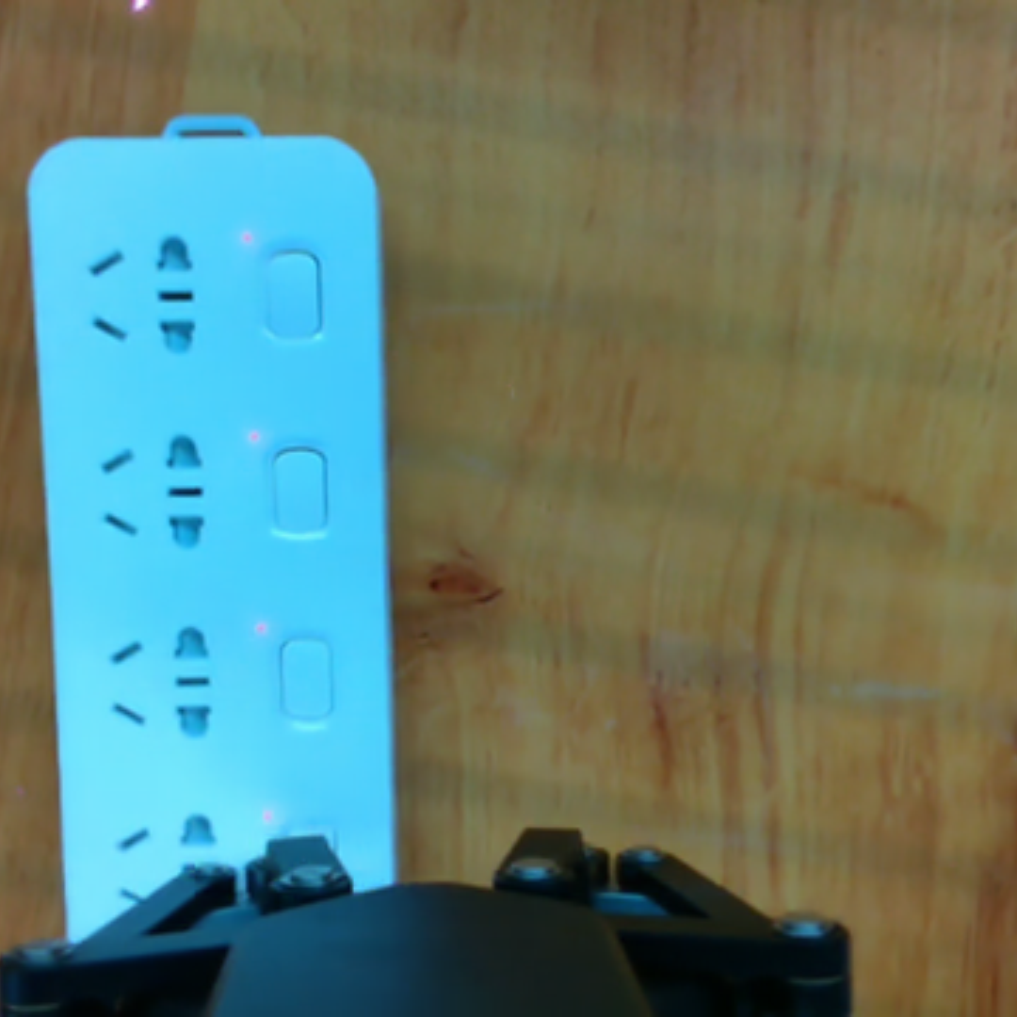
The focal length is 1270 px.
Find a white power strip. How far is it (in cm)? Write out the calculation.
Position in the image: (204, 224)
Endpoints: (50, 532), (385, 514)
Apparent size = √((385 - 50)² + (532 - 514)²) = 335 px
Real size ≈ 7.4 cm
Distance from the camera = focal length × real size / apparent size = 1270 × 7.4 / 335 = 28.1 cm
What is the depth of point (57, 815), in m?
0.32
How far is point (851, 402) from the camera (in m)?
0.31
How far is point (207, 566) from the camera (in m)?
0.28
